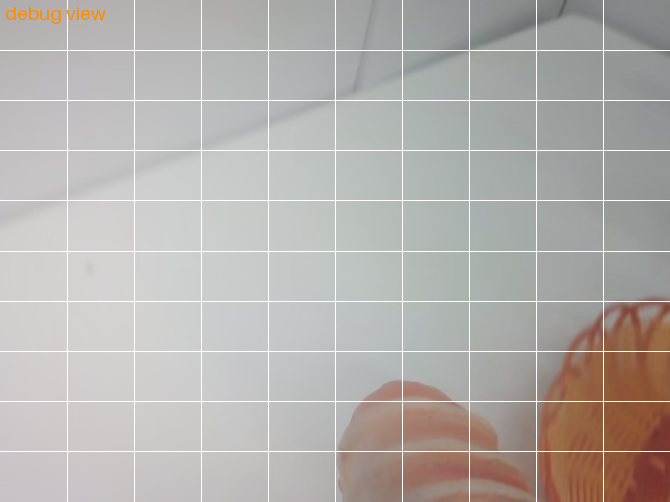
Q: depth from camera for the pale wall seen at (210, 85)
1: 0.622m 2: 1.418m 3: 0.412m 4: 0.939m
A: 3
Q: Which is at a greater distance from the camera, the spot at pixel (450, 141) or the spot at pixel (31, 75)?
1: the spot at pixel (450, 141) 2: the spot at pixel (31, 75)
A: 1
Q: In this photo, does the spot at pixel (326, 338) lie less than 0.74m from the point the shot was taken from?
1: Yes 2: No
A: 1
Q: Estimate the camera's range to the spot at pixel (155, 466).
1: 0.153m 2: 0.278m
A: 2
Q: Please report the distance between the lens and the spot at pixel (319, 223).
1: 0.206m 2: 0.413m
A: 2
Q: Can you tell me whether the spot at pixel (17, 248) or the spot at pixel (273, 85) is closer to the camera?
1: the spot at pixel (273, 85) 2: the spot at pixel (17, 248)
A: 2
